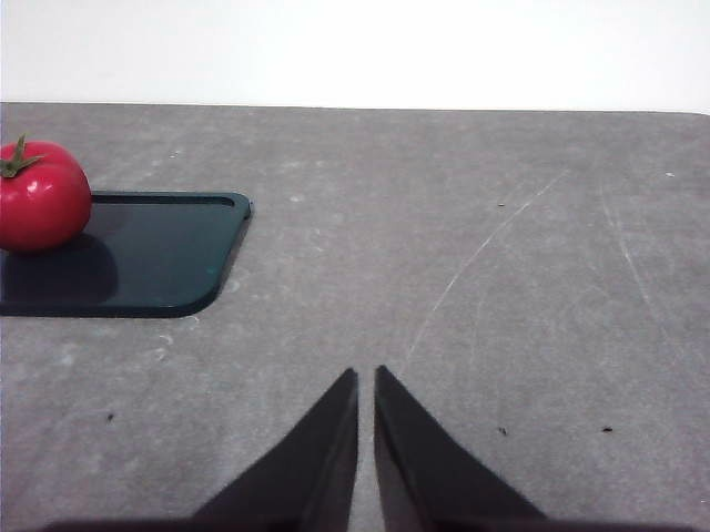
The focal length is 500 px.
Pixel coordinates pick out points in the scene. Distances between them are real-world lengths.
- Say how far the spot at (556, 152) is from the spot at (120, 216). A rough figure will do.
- That's roughly 46 centimetres.
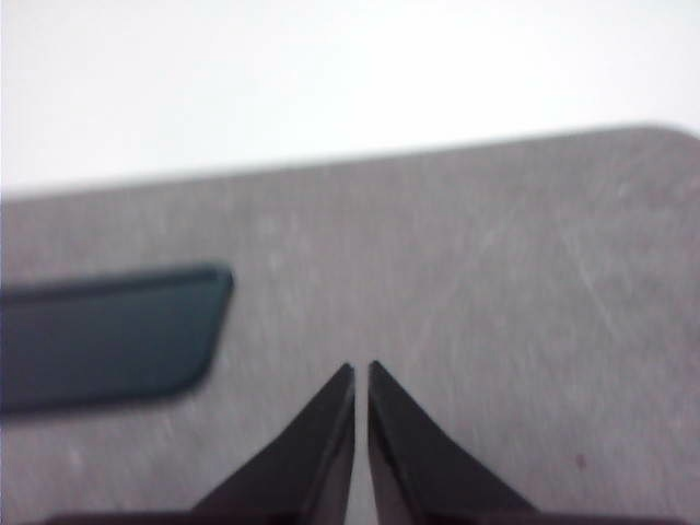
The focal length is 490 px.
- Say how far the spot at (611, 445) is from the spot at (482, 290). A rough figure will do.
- That's roughly 16 centimetres.
